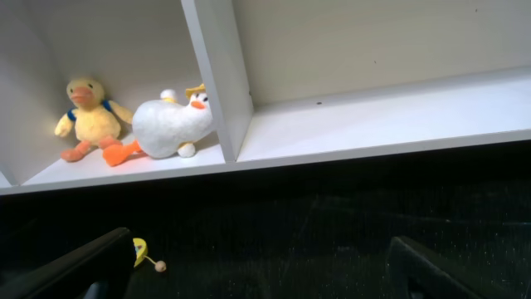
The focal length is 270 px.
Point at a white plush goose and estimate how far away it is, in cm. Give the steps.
Location: (166, 125)
Opposite edges: (153, 101), (161, 157)
Size in pixels = √((161 - 153)² + (157 - 101)²) = 57 px
Actual size ≈ 7.4 cm
Distance = focal length · actual size / size in pixels = 270 · 7.4 / 57 = 35.1 cm
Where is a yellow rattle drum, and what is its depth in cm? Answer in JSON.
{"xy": [143, 251], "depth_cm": 33.8}
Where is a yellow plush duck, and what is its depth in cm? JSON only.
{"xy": [87, 116], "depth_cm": 42.3}
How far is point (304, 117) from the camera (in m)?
0.408
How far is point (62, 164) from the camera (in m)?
0.410
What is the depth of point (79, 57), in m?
0.456
